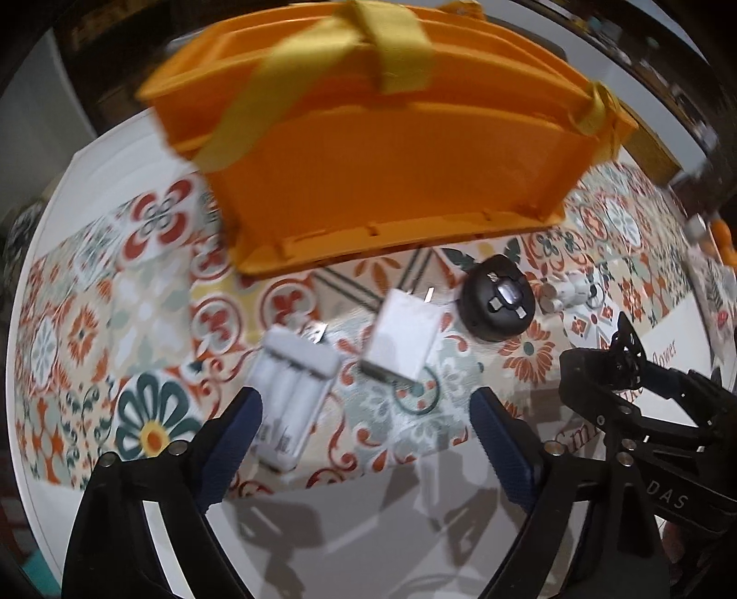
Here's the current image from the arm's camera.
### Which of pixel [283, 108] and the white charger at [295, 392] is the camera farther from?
The white charger at [295, 392]

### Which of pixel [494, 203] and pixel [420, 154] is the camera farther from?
Pixel [494, 203]

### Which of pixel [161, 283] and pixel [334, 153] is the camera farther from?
Pixel [161, 283]

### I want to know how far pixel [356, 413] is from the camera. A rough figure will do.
Roughly 0.16 m

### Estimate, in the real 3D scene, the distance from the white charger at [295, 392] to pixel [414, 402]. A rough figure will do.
Roughly 0.07 m

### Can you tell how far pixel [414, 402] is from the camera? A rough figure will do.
Roughly 0.17 m

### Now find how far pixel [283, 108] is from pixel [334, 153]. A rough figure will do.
Roughly 0.04 m

